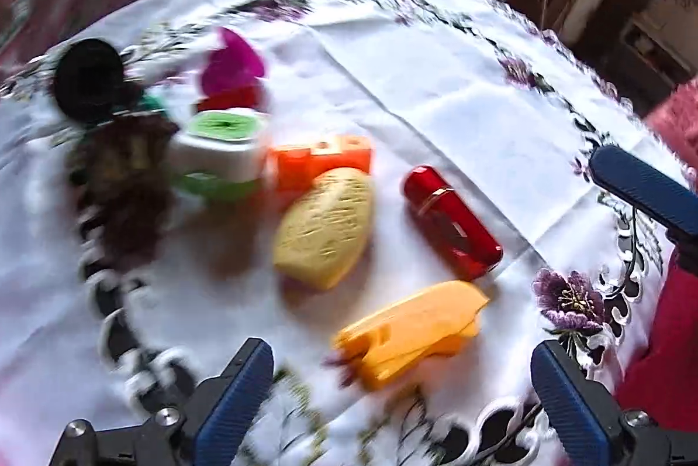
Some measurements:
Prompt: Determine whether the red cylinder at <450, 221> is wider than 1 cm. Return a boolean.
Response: true

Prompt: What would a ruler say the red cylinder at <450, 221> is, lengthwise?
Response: 73 mm

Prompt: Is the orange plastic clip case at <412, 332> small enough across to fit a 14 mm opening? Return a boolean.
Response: false

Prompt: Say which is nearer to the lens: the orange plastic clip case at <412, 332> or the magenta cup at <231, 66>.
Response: the orange plastic clip case

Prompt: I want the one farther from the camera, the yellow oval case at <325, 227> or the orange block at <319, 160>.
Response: the orange block

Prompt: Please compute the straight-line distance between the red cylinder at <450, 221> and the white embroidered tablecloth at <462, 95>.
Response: 165 mm

